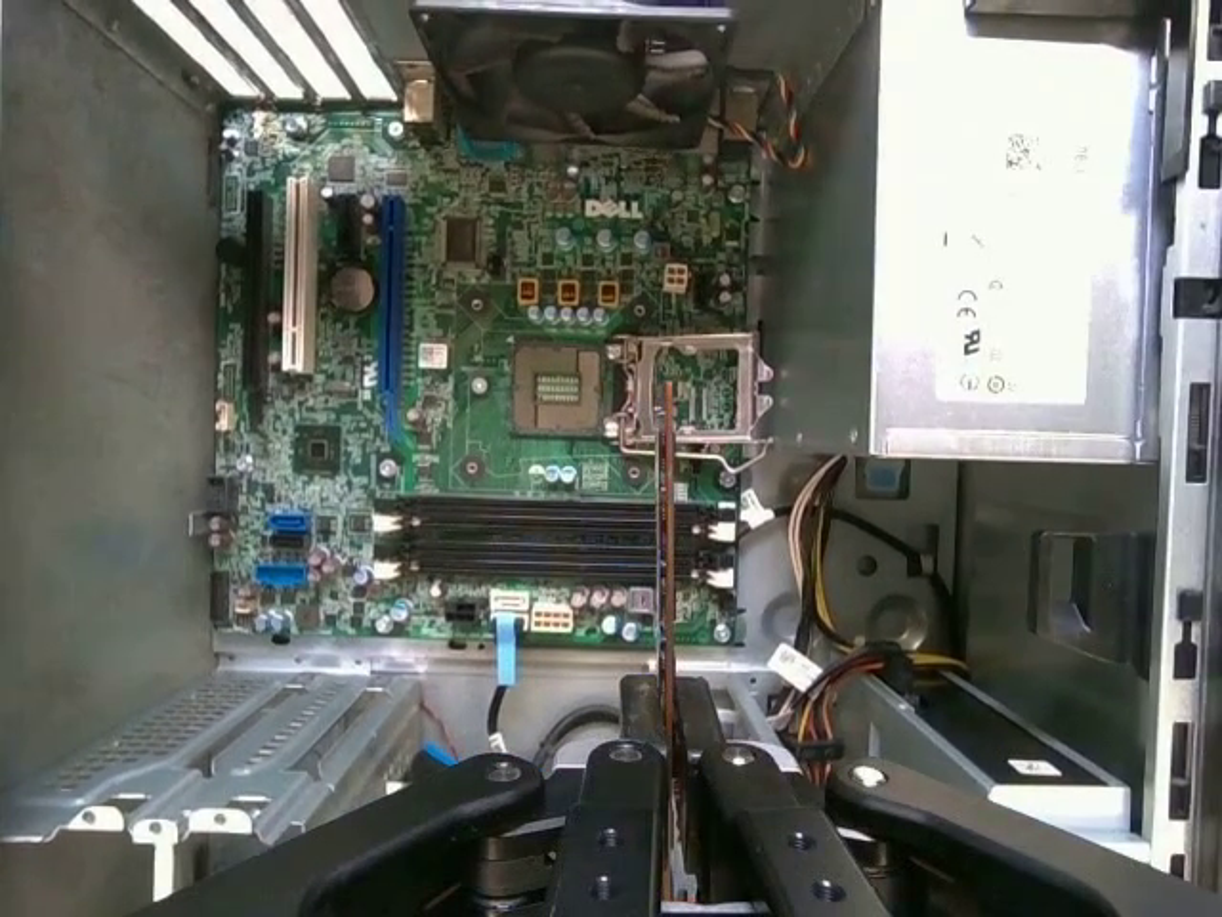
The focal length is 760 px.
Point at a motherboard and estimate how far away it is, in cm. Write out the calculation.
Position in the image: (455, 319)
Edges: (218, 367), (765, 403)
Apparent span = sqrt((765 - 218)^2 + (403 - 367)^2) = 548 px
True span ≈ 25.1 cm
Distance from the camera = focal length * true span / apparent span = 760 * 25.1 / 548 = 34.8 cm
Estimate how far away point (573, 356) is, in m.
0.35
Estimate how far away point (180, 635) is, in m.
0.33
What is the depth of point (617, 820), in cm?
9.2
